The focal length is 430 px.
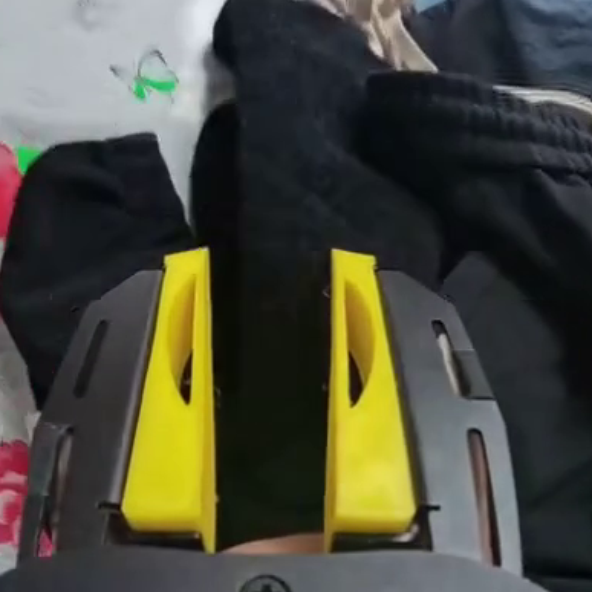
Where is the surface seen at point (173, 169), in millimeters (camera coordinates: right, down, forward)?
(-101, -106, 339)

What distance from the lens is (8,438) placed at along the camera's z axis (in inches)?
10.56

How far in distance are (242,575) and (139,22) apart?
444 millimetres

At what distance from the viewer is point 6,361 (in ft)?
0.905

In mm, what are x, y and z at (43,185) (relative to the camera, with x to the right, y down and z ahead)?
(-181, -78, 270)

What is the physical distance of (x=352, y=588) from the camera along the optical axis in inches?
1.92

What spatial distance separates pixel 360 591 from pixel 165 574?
25 mm

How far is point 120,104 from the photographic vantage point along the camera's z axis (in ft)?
1.075

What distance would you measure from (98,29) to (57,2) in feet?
0.197

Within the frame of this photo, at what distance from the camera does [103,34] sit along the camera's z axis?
0.330m

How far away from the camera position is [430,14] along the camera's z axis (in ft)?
1.481

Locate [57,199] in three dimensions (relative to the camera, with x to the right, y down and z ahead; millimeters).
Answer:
(-172, -69, 275)

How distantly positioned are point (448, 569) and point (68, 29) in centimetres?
45.5

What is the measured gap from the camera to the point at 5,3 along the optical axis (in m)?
0.296

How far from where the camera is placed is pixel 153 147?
1.067ft

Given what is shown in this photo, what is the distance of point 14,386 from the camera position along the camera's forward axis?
0.906 feet
